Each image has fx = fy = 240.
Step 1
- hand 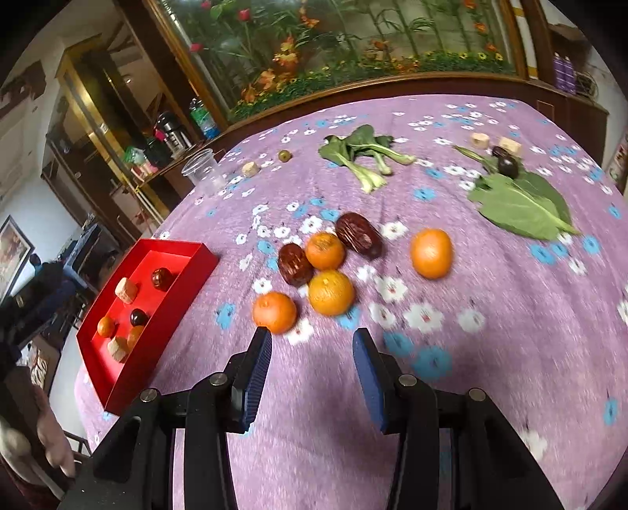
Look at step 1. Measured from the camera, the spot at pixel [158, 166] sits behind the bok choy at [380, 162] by 114.5cm.
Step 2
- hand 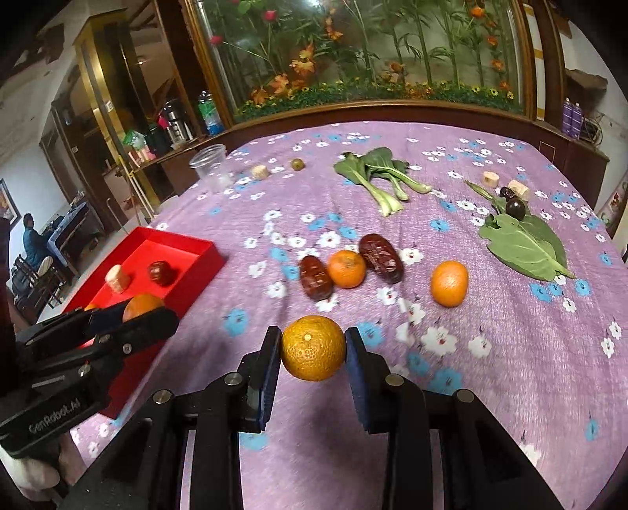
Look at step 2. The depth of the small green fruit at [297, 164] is 41.1cm.
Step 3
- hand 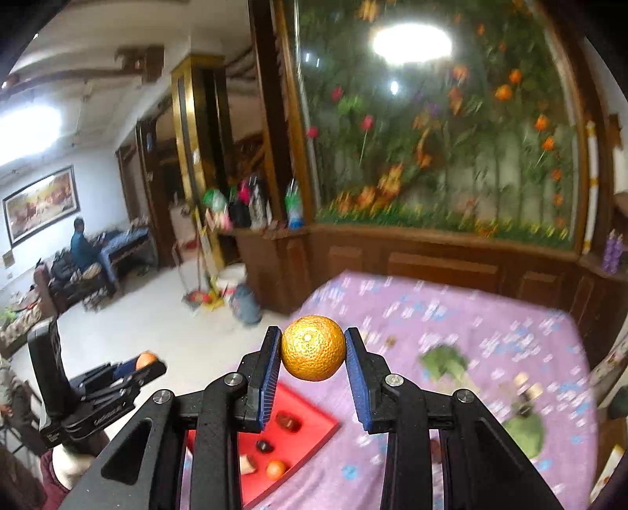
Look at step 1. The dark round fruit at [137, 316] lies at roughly 24.7cm from the camera.
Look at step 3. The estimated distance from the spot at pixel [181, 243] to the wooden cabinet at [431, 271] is 412.7cm.
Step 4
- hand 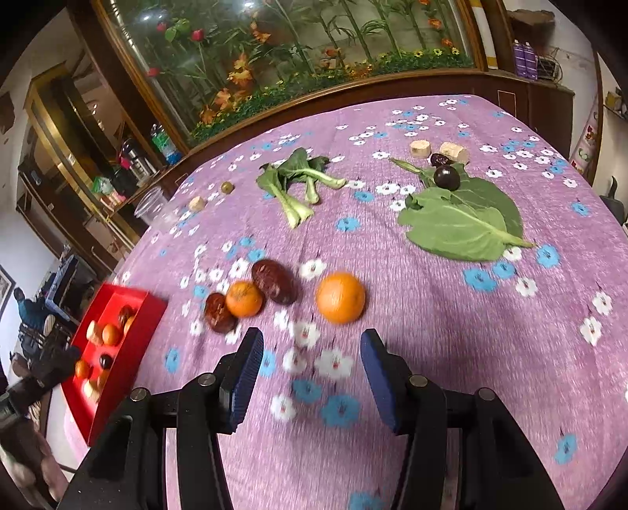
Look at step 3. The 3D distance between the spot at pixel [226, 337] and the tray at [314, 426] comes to 161.8cm.
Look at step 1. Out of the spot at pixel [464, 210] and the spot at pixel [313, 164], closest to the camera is the spot at pixel [464, 210].
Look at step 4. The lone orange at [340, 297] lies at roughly 15.5cm from the camera.
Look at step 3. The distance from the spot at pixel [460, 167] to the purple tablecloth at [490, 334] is 98.8cm.
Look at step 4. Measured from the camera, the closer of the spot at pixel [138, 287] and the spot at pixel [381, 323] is the spot at pixel [381, 323].
